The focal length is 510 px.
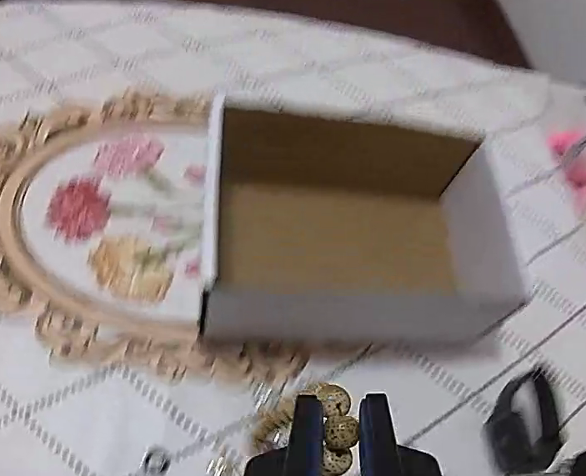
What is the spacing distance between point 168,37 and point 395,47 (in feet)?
0.709

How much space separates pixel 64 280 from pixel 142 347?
64 mm

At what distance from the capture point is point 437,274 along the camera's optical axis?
1.124ft

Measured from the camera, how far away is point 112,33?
0.401 meters

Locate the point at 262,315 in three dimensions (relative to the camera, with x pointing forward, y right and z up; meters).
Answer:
(0.253, -0.016, -0.038)

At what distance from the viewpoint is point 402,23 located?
1.308 meters

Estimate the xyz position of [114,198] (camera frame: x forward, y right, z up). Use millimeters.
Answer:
(321, -117, 27)

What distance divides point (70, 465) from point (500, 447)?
0.251 m

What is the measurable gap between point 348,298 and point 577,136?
0.806 m

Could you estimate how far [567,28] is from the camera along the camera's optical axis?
1056 mm

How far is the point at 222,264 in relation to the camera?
310mm

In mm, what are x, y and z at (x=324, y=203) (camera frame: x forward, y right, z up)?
(351, 22, 24)

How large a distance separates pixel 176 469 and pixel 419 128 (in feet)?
0.815

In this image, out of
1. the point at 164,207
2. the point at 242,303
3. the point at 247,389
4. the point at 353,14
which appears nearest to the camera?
the point at 242,303

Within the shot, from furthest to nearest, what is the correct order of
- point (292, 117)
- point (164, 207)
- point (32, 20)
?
1. point (32, 20)
2. point (164, 207)
3. point (292, 117)

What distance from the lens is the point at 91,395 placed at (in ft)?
0.836

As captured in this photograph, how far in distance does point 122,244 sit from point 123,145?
3.15 inches

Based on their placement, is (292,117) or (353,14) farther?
(353,14)

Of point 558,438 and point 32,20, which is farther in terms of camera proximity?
point 32,20

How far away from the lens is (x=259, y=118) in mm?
297

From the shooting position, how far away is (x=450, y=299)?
0.255 m

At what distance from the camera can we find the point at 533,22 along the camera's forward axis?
1.194m

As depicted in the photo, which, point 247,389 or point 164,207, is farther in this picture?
point 164,207
